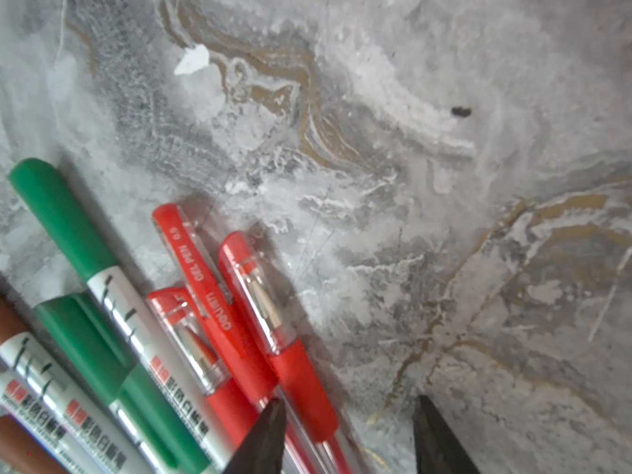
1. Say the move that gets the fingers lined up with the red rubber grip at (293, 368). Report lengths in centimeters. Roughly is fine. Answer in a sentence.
2 cm to the left and 1 cm up should do it.
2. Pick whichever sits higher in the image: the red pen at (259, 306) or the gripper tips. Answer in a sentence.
In the image, the red pen at (259, 306) appears higher than the gripper tips.
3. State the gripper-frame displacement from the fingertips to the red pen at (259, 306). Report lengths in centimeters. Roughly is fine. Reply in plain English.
About 3 cm to the left, 3 cm up and 1 cm forward.
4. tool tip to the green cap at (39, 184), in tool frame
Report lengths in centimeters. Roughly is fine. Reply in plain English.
Should be 10 cm to the left, 6 cm up and 4 cm forward.
